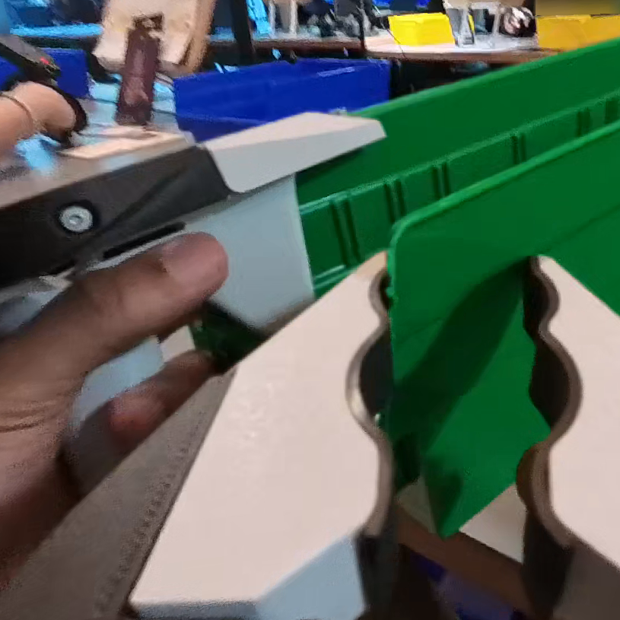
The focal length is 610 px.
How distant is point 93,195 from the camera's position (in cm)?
15.8

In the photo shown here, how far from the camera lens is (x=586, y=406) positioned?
0.266 ft

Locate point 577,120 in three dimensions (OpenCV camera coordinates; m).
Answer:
(0.131, -0.092, 0.272)

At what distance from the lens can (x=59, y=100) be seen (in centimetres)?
106.3

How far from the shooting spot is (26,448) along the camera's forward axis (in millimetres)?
172

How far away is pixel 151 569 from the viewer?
0.073m

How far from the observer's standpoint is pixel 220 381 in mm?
99

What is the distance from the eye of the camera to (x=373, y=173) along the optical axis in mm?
229

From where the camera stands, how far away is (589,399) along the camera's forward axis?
8.2 cm

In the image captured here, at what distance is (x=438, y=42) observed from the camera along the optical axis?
2464 mm
